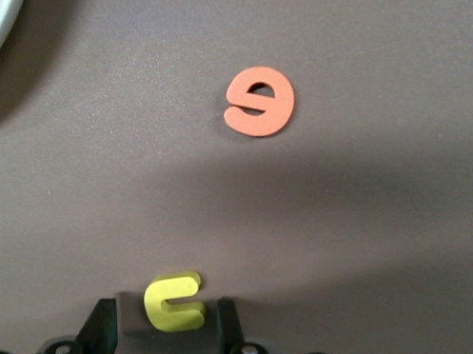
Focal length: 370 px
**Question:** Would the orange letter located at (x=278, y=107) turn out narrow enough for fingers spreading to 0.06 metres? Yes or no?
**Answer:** Yes.

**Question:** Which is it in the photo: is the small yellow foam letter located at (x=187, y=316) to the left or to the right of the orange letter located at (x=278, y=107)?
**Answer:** Left.

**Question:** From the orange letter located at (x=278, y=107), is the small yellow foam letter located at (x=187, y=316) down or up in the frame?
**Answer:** Down.

